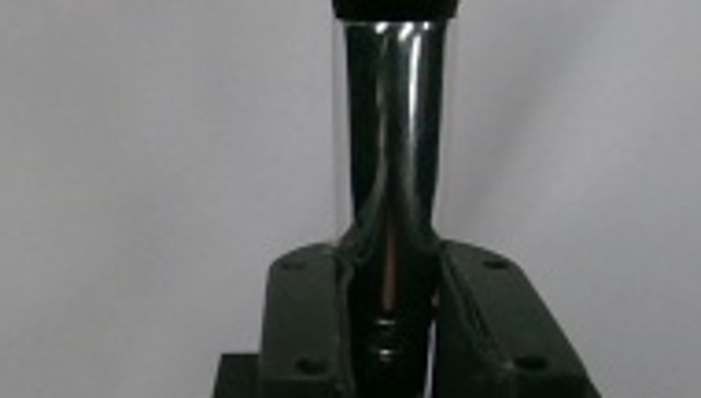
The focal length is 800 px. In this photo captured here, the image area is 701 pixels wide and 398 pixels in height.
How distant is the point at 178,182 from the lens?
0.158 metres

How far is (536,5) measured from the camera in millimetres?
165

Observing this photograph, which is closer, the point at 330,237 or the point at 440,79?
the point at 440,79

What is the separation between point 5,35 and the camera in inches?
6.51

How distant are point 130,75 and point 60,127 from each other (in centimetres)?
1.8

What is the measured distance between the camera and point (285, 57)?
0.163m

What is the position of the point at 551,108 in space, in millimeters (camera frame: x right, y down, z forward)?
(39, -17, 160)

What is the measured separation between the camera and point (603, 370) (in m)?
0.150

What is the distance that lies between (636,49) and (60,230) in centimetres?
11.9

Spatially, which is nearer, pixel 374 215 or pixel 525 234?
pixel 374 215

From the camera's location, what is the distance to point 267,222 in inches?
6.17

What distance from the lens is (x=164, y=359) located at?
0.497 feet

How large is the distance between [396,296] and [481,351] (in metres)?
0.013

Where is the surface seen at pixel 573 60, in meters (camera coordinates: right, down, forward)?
(0.043, -0.027, 0.162)

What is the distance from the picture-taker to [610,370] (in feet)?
0.491

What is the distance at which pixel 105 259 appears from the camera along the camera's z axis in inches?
6.12

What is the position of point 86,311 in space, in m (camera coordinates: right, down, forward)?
(-0.052, 0.022, 0.153)

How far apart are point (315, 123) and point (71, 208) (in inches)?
2.03

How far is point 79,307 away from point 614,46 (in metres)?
0.117

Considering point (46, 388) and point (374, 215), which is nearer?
point (374, 215)
